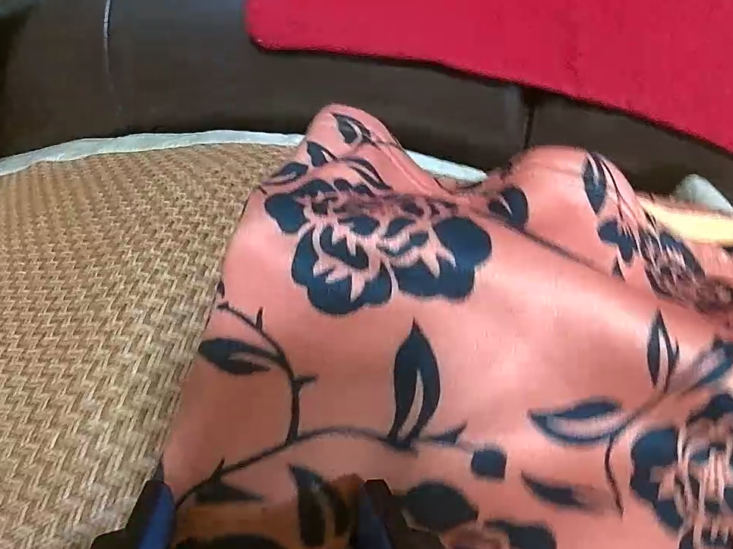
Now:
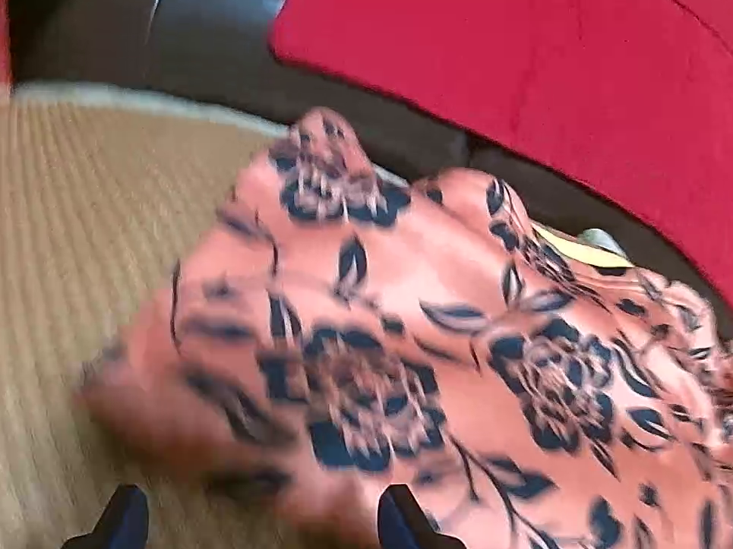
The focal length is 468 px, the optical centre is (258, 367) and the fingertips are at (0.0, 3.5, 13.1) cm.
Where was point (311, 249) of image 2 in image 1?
[349, 370]
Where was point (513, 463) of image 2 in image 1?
out of view
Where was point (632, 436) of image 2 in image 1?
out of view
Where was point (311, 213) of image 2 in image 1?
[342, 300]
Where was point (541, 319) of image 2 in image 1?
[701, 397]
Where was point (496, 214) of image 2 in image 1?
[601, 209]
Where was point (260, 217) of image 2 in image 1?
[266, 325]
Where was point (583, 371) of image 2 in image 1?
out of view
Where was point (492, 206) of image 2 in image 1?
[594, 198]
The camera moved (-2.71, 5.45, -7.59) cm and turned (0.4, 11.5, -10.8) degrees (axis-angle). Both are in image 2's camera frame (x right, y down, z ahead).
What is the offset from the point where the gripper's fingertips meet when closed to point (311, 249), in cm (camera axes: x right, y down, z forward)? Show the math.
In image 1: (349, 370)
Lens distortion: small
Without the rotation = (349, 370) rotated by (-0.4, -11.5, 10.8) degrees = (252, 381)
Disparity in y = 381 - 249 = 132 px
Pixels from centre = 381 - 367 = 14 px
Depth = (focal length * move down - pixels from centre * move ahead) / disparity = (468 * 5.45 - 14 * (-7.59)) / 132 = (2550.6 - (-106.26)) / 132 = 2656.86 / 132 = 20.1 cm
Right of the camera: about 2.4 cm
Down from the camera: about -5.2 cm
Offset = (right, down, depth) - fingertips = (2.4, -5.2, 20.1) - (0.0, 3.5, 13.1) = (2.4, -8.7, 7.0) cm
Is that point where the fingertips would close? no
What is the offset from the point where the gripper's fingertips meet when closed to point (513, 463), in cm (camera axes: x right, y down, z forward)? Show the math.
In image 1: out of view, so can't triangulate
Depth: about 16.0 cm
Right of the camera: about 9.9 cm
Down from the camera: about 3.7 cm
Offset = (right, down, depth) - fingertips = (9.9, 3.7, 16.0) - (0.0, 3.5, 13.1) = (9.9, 0.2, 2.9) cm
Is that point where the fingertips would close? no
